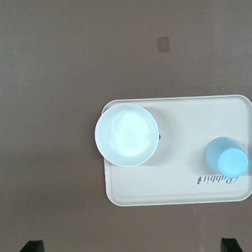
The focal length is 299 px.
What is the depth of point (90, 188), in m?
0.619
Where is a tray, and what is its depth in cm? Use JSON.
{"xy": [174, 191], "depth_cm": 61.9}
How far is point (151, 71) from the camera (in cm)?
59.5
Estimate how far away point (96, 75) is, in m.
0.596
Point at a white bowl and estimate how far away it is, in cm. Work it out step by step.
Location: (127, 135)
Edge pixels: (94, 135), (159, 135)
Size in pixels = 159 - 94 = 65 px
Physical size ≈ 12.2 cm
Depth = focal length × physical size / size in pixels = 299 × 12.2 / 65 = 56.1 cm
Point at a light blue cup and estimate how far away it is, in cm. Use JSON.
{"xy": [227, 160], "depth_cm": 52.3}
